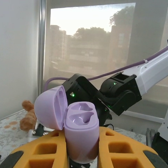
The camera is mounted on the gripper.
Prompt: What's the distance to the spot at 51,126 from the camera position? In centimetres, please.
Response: roughly 7.8 cm

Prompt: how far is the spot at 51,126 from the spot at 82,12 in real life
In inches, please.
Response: roughly 35.4 in

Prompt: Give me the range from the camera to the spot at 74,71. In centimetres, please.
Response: roughly 93.7 cm

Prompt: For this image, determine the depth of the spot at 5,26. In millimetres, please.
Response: roughly 706 mm

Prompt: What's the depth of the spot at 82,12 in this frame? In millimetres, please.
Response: roughly 848 mm

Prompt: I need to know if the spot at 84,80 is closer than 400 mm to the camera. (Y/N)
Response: Y

